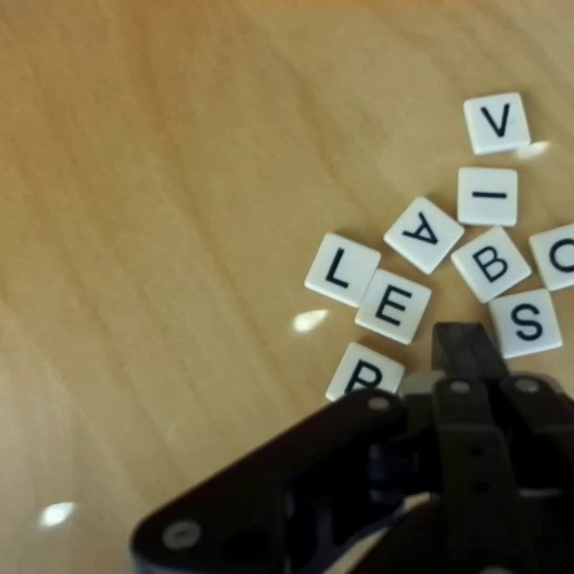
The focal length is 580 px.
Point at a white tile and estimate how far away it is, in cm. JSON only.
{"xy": [490, 264], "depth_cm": 18.2}
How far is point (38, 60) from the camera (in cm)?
19.5
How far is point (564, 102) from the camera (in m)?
0.20
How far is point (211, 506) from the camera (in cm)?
9.1
